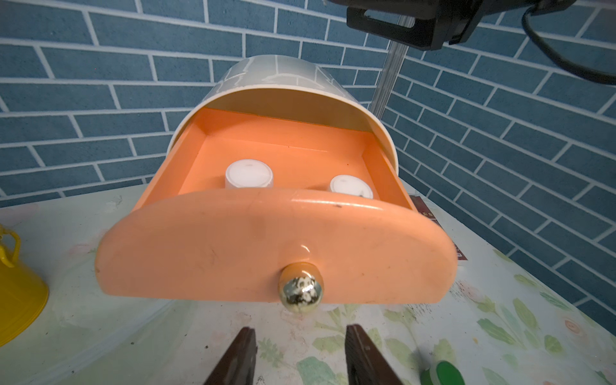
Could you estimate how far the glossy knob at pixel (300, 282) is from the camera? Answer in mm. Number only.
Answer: 99
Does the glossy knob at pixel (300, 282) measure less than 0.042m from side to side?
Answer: Yes.
